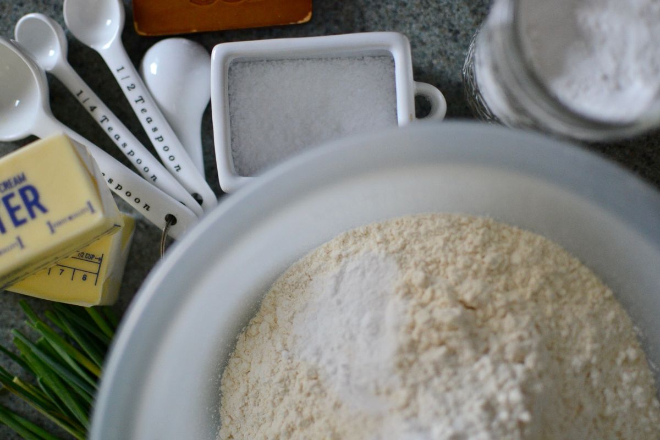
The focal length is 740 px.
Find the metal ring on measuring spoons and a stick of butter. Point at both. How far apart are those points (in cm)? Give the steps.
Metal ring on measuring spoons: pixel (166, 229), depth ~ 35.9 cm
Stick of butter: pixel (83, 272), depth ~ 34.9 cm
Gap across the image ~ 4.2 cm
Depth gap = 35.9 - 34.9 = 1.0 cm
Straight-line distance = sqrt(gap across the image**2 + depth gap**2) = sqrt(4.2**2 + 1.0**2) = 4.3 cm
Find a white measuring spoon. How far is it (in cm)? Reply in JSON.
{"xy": [56, 62], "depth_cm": 37.1}
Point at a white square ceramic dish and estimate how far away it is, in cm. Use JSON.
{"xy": [311, 52], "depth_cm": 34.6}
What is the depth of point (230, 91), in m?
0.354
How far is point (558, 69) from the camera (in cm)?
30.0
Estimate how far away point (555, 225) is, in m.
0.323
